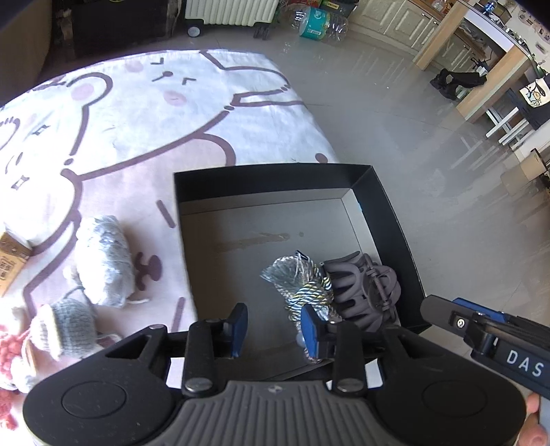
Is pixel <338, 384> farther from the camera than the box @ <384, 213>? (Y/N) N.
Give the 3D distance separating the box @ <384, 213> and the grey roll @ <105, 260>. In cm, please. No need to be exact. 26 cm.
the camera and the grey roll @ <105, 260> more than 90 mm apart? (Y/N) Y.
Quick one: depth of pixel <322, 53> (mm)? 838 mm.
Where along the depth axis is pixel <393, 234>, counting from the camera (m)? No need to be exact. 0.23 m.
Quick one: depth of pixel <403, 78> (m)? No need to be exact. 1.02 m.
